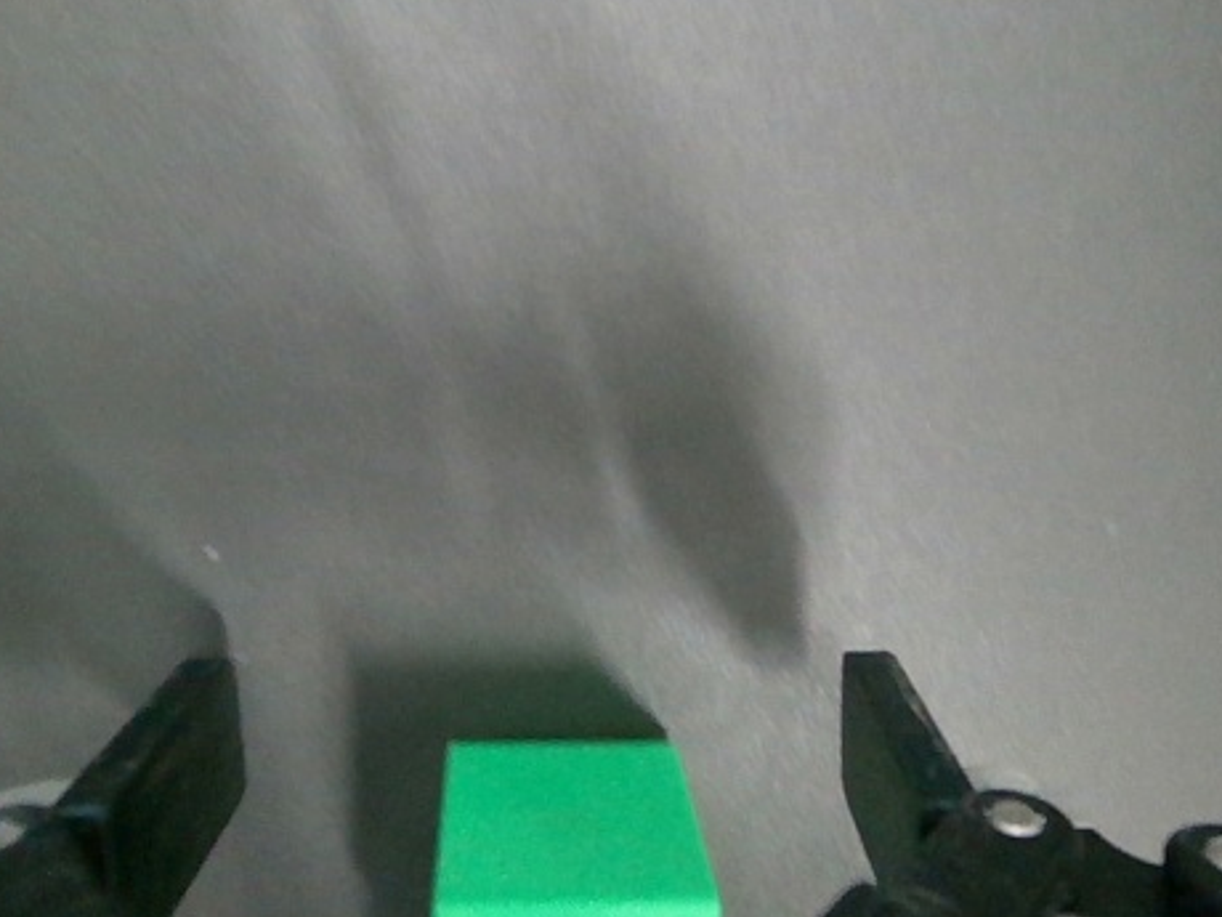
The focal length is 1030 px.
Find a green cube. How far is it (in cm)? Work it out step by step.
Pixel: (567, 849)
Edges: (436, 849), (705, 849)
Size in the image = 705 - 436 = 269 px
Actual size ≈ 3.5 cm
Depth = focal length · actual size / size in the image = 1030 · 3.5 / 269 = 13.4 cm
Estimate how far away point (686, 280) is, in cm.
15.0
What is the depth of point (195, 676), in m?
0.143
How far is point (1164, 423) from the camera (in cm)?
16.4
